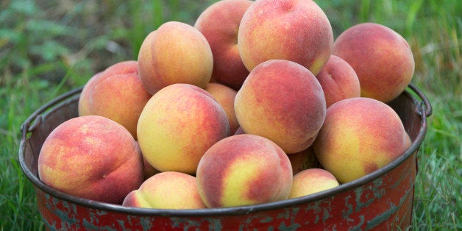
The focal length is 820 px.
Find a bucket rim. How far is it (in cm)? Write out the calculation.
Pixel: (230, 210)
Endpoints: (30, 180), (416, 151)
Size in the image = √((416 - 30)² + (180 - 151)²) = 387 px
Real size ≈ 26.6 cm
Depth = focal length · real size / size in the image = 820 · 26.6 / 387 = 56.4 cm
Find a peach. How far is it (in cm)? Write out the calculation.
Pixel: (91, 160)
Endpoints: (40, 149), (142, 169)
Size in the image = √((142 - 40)² + (169 - 149)²) = 104 px
Real size ≈ 7.8 cm
Depth = focal length · real size / size in the image = 820 · 7.8 / 104 = 61.5 cm
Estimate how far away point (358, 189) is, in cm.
57.3
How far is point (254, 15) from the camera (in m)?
0.662
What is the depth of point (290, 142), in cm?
61.1
